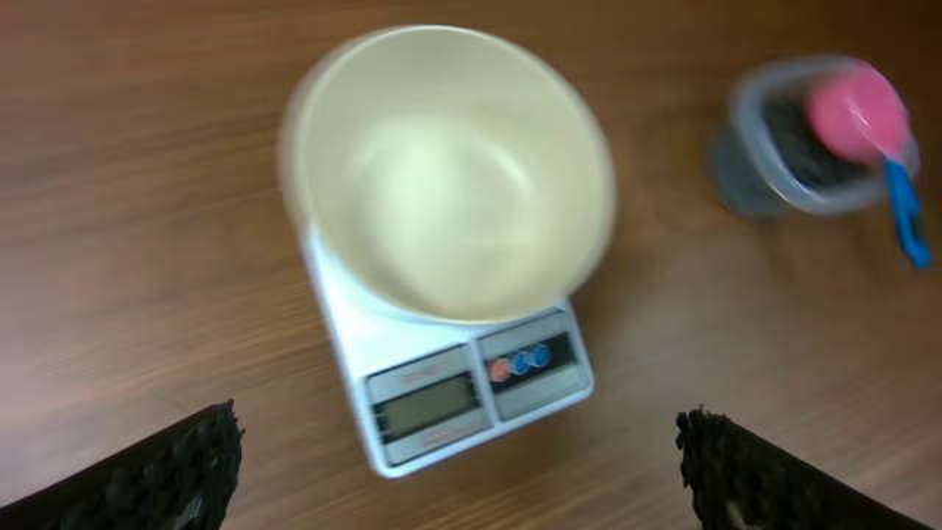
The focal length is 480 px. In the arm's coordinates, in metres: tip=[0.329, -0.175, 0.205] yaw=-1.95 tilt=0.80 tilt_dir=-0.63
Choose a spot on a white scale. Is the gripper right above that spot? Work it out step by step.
White scale: at (452, 383)
Where the gripper would land: (388, 424)
Offset right in the picture ≈ 0.037 m
Offset up in the picture ≈ 0.024 m
Picture right, in the arm's axes = (cos(yaw), sin(yaw)) = (cos(-1.95), sin(-1.95)) = (-0.370, -0.929)
Picture up, in the arm's axes = (-sin(yaw), cos(yaw)) = (0.929, -0.370)
Move = offset right × picture right + offset up × picture up = 0.037 × (-0.370, -0.929) + 0.024 × (0.929, -0.370) = (0.009, -0.043) m
Target = tip + move = (0.329, -0.175) + (0.009, -0.043) = (0.338, -0.218) m
Distance to move = √(0.009² + (-0.043)²) = 0.044 m
Lined up (within 0.02 m)? 0.044 ≥ 0.02, so no
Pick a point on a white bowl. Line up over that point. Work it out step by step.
White bowl: at (449, 183)
Where the gripper would land: (388, 424)
Offset right in the picture ≈ 0.028 m
Offset up in the picture ≈ 0.147 m
Picture right, in the arm's axes = (cos(yaw), sin(yaw)) = (cos(-1.95), sin(-1.95)) = (-0.370, -0.929)
Picture up, in the arm's axes = (-sin(yaw), cos(yaw)) = (0.929, -0.370)
Move = offset right × picture right + offset up × picture up = 0.028 × (-0.370, -0.929) + 0.147 × (0.929, -0.370) = (0.126, -0.080) m
Target = tip + move = (0.329, -0.175) + (0.126, -0.080) = (0.455, -0.255) m
Distance to move = √(0.126² + (-0.080)²) = 0.149 m
Lined up already (within 0.02 m)? 0.149 ≥ 0.02, so no
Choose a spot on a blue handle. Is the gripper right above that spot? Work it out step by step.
Blue handle: at (904, 199)
Where the gripper would land: (388, 424)
Offset right in the picture ≈ 0.370 m
Offset up in the picture ≈ 0.161 m
Picture right, in the arm's axes = (cos(yaw), sin(yaw)) = (cos(-1.95), sin(-1.95)) = (-0.370, -0.929)
Picture up, in the arm's axes = (-sin(yaw), cos(yaw)) = (0.929, -0.370)
Move = offset right × picture right + offset up × picture up = 0.370 × (-0.370, -0.929) + 0.161 × (0.929, -0.370) = (0.013, -0.403) m
Target = tip + move = (0.329, -0.175) + (0.013, -0.403) = (0.342, -0.578) m
Distance to move = √(0.013² + (-0.403)²) = 0.403 m
Lined up (within 0.02 m)? 0.403 ≥ 0.02, so no
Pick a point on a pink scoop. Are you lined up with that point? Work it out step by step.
Pink scoop: at (858, 117)
Where the gripper would land: (388, 424)
Offset right in the picture ≈ 0.343 m
Offset up in the picture ≈ 0.228 m
Picture right, in the arm's axes = (cos(yaw), sin(yaw)) = (cos(-1.95), sin(-1.95)) = (-0.370, -0.929)
Picture up, in the arm's axes = (-sin(yaw), cos(yaw)) = (0.929, -0.370)
Move = offset right × picture right + offset up × picture up = 0.343 × (-0.370, -0.929) + 0.228 × (0.929, -0.370) = (0.085, -0.403) m
Target = tip + move = (0.329, -0.175) + (0.085, -0.403) = (0.414, -0.578) m
Distance to move = √(0.085² + (-0.403)²) = 0.412 m
Lined up (within 0.02 m)? 0.412 ≥ 0.02, so no
